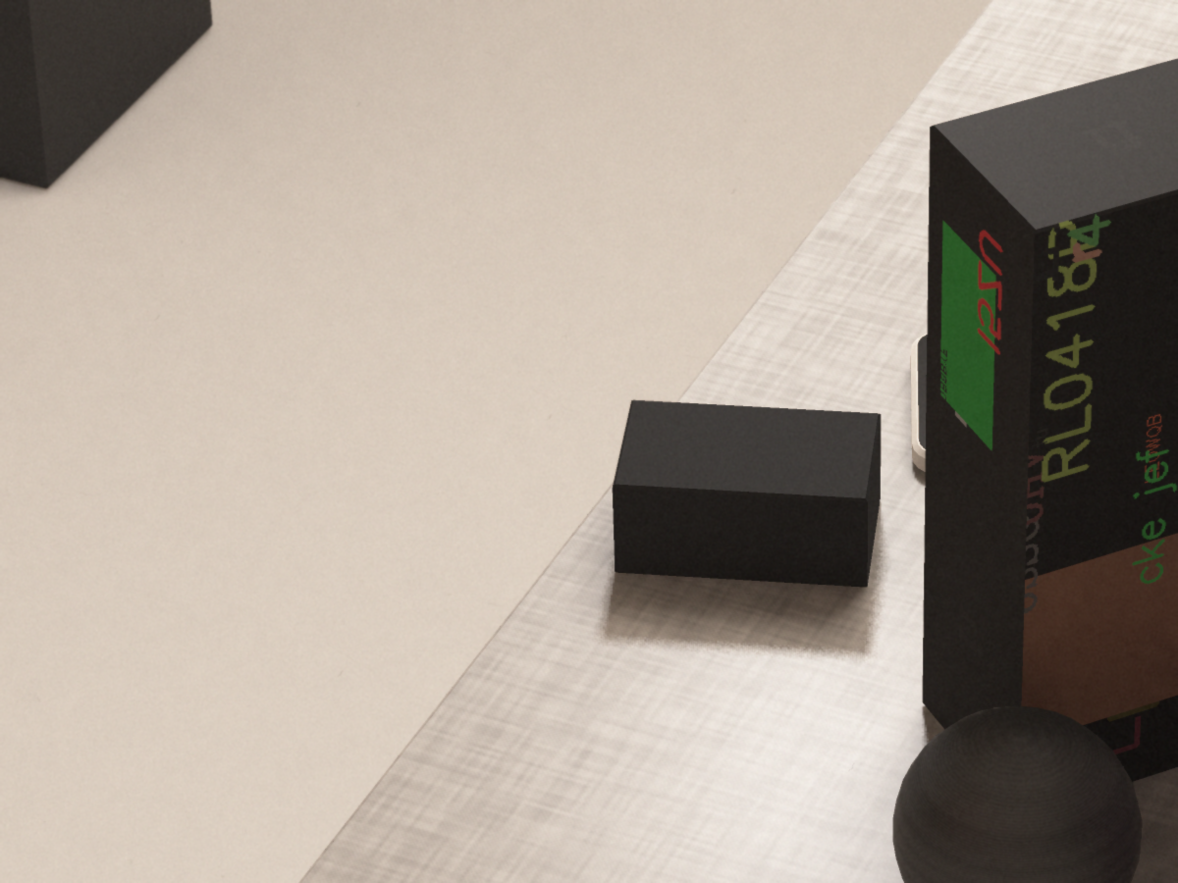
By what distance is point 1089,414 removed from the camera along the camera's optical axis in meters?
1.356

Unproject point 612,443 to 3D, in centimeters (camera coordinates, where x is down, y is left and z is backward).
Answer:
(0.1, -1.3, -285.0)

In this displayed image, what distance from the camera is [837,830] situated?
4.682 ft

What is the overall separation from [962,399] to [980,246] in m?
0.055

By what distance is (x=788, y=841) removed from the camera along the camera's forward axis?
1424 millimetres

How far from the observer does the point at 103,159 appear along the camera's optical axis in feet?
10.183

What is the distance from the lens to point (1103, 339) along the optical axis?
134.4 centimetres

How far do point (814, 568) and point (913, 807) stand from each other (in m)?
0.168

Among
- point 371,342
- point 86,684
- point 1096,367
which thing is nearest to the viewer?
point 1096,367

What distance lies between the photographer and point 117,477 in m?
2.837

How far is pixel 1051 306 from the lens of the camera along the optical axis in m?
1.330

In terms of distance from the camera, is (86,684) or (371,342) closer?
(86,684)

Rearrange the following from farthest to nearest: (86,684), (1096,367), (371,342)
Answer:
(371,342)
(86,684)
(1096,367)

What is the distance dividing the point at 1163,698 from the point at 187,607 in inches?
53.74

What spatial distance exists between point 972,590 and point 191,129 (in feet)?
5.791

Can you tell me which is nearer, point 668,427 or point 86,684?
point 668,427

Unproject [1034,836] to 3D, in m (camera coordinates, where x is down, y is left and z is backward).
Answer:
(0.103, -0.117, -1.340)

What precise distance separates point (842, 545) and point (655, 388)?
1.386m

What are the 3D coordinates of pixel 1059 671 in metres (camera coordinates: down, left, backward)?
(0.063, -0.129, -1.403)

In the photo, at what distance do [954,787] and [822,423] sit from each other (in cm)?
20.6

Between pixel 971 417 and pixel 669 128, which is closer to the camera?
pixel 971 417

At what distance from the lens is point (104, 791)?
8.582 ft

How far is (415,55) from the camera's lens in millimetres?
3192
